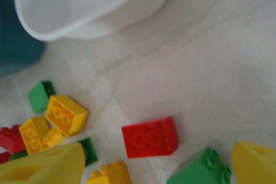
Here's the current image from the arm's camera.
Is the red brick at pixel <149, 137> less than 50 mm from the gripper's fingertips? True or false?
false
